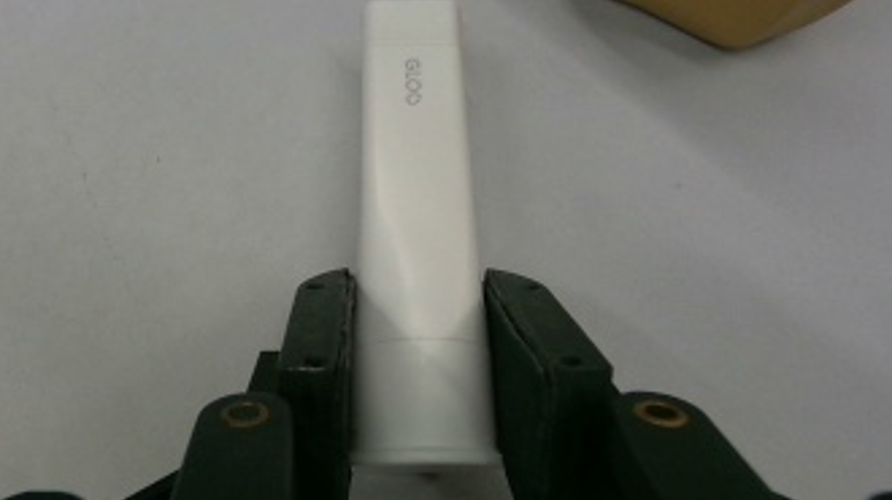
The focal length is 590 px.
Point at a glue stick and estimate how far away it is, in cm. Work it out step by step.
Pixel: (414, 187)
Endpoints: (360, 235), (473, 230)
Apparent size = sqrt((473 - 360)**2 + (235 - 230)**2) = 113 px
Real size ~ 1.7 cm
Distance = focal length * real size / apparent size = 590 * 1.7 / 113 = 8.9 cm
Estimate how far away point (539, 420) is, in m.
0.069
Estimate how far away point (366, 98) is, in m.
0.096
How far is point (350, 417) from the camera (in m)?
0.081
